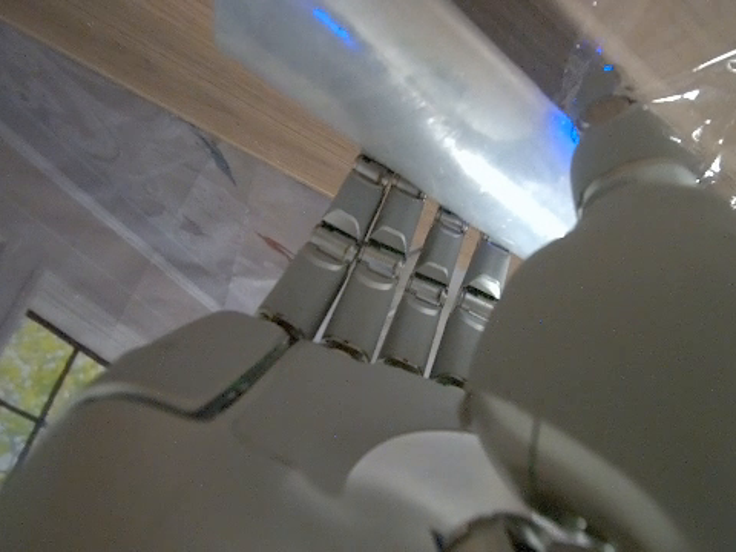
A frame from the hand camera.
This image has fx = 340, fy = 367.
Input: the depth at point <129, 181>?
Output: Around 40.0 cm.
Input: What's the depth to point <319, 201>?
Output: Point <319, 201> sits about 44.8 cm away.
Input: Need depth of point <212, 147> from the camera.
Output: Roughly 42.4 cm from the viewpoint.
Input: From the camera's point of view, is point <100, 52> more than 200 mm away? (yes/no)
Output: Yes
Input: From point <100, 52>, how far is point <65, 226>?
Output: About 15.6 cm apart.
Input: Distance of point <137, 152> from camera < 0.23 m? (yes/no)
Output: No
